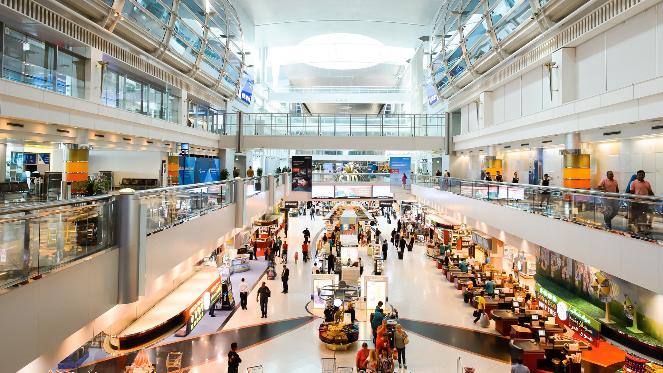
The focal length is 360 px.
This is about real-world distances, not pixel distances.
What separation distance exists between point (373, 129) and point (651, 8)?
59.3ft

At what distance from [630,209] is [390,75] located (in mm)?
40537

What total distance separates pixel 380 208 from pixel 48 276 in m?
51.1

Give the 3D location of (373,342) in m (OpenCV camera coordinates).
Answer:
(1.36, 5.01, 11.53)

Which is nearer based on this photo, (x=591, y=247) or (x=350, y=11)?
(x=591, y=247)

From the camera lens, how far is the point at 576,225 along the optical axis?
778 centimetres

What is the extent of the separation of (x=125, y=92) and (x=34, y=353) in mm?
14353

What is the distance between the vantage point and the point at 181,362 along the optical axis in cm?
988

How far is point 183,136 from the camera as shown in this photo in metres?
20.5

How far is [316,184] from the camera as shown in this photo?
27.4m

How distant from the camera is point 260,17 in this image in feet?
102

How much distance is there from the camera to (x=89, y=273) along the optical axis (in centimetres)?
433

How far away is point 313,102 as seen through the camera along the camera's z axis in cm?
3922

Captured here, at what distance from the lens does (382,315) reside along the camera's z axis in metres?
11.8

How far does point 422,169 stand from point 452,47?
12.8 metres

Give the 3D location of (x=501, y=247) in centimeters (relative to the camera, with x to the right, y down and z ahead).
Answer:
(795, 287, 1681)

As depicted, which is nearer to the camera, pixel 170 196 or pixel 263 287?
pixel 170 196

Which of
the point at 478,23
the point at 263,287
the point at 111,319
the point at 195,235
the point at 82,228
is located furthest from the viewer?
the point at 478,23

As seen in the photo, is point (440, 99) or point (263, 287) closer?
point (263, 287)

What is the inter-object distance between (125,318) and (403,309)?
388 inches

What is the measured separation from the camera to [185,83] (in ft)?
68.3

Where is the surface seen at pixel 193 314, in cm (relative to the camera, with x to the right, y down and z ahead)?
(-396, 366, 1031)

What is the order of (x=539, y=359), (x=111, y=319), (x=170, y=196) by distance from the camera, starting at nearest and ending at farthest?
(x=111, y=319) → (x=170, y=196) → (x=539, y=359)
